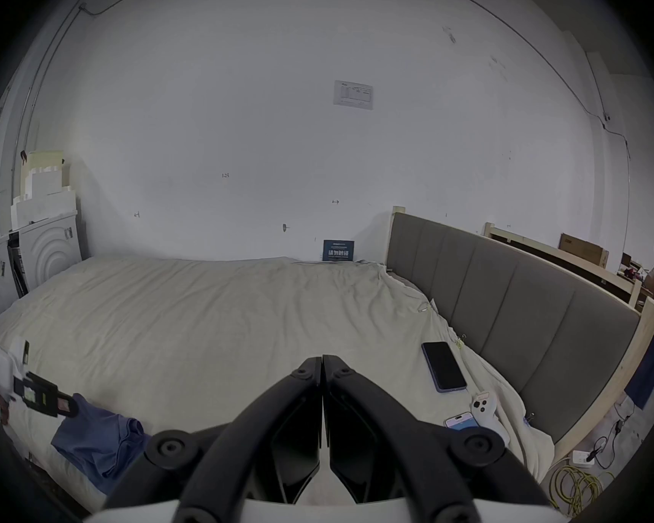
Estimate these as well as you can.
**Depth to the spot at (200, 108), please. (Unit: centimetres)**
87.2 cm

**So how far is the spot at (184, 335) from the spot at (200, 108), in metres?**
1.173 m

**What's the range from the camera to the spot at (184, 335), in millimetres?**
483 mm

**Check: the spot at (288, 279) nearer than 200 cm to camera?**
yes

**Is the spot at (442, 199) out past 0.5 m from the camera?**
yes

